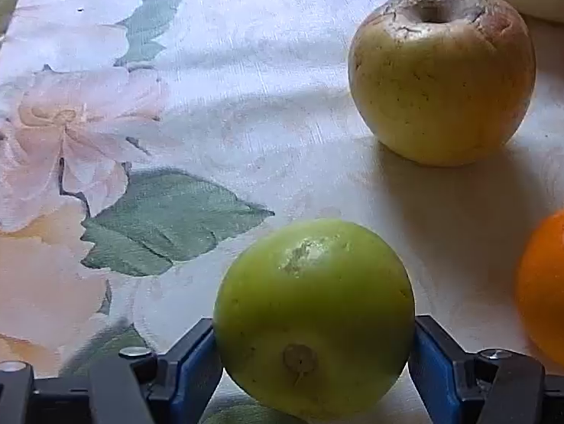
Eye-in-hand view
Q: If the arm slides the round green fruit at pixel x=315, y=310 to the right in the image, does that move it away from or toward the yellow apple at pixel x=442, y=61?
[A] away from
[B] toward
A: [B] toward
Q: To reach the yellow apple from the image centre, should the gripper move away from or towards the image's right edge?
[A] towards
[B] away from
A: [A] towards
Q: Were the photo printed and hung upside down on a wall, which of the round green fruit at pixel x=315, y=310 or the yellow apple would be seen nearer the floor?
[A] the yellow apple
[B] the round green fruit
A: [A] the yellow apple
